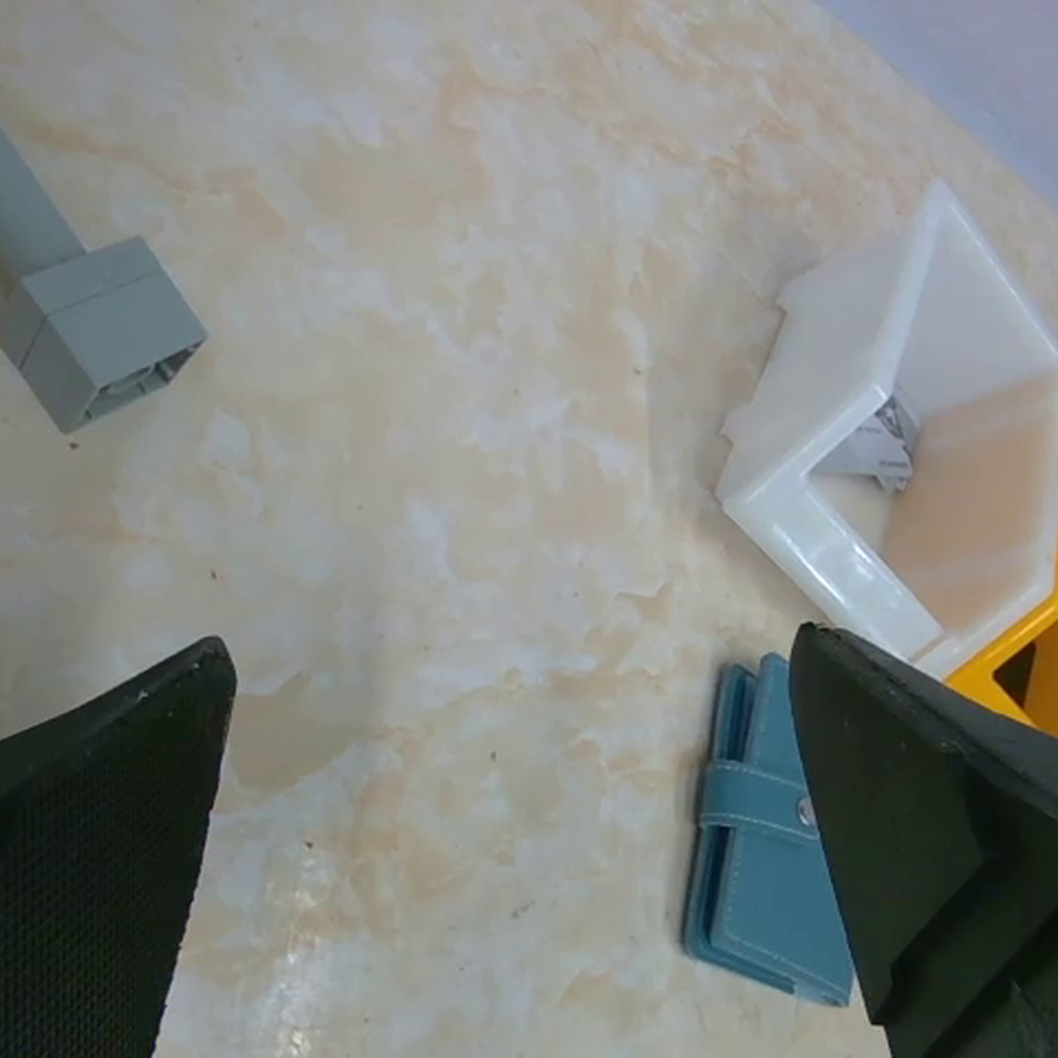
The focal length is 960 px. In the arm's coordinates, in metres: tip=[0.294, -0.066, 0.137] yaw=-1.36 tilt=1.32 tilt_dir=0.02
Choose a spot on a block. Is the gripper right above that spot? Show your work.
Block: at (98, 320)
Spot straight below the gripper: (237, 754)
Gap right in the picture: about -0.056 m
Gap up in the picture: about 0.086 m
Picture right, in the arm's axes = (cos(yaw), sin(yaw)) = (cos(-1.36), sin(-1.36)) = (0.209, -0.978)
Picture up, in the arm's axes = (-sin(yaw), cos(yaw)) = (0.978, 0.209)
Move = gap right * picture right + gap up * picture up = -0.056 * (0.209, -0.978) + 0.086 * (0.978, 0.209) = (0.072, 0.073) m
Target = tip + move = (0.294, -0.066) + (0.072, 0.073) = (0.366, 0.007) m
Length of the move = sqrt(0.072^2 + 0.073^2) = 0.103 m
Lined up (within 0.02 m)? 0.103 >= 0.02, so no
